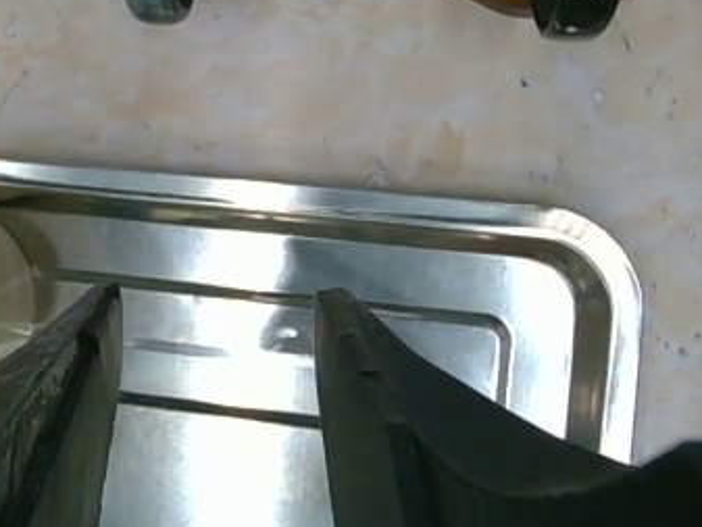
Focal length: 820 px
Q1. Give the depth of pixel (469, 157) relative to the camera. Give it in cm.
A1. 30.2 cm

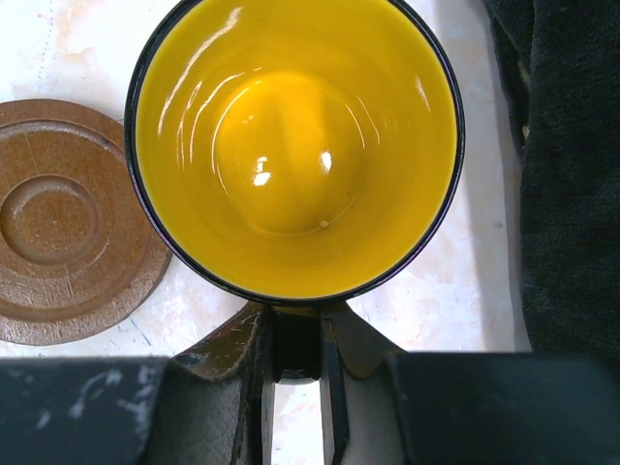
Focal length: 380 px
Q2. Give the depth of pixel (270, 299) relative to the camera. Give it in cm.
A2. 10.2 cm

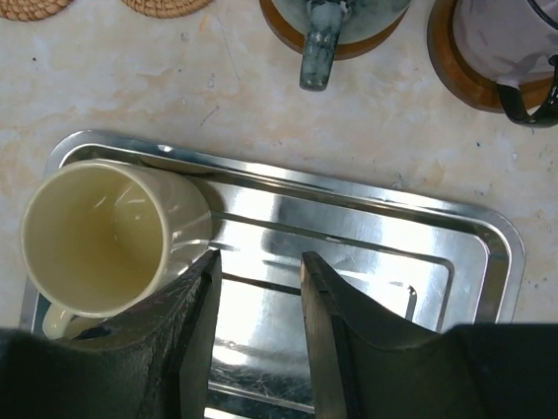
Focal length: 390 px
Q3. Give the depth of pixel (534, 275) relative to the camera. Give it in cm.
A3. 27.6 cm

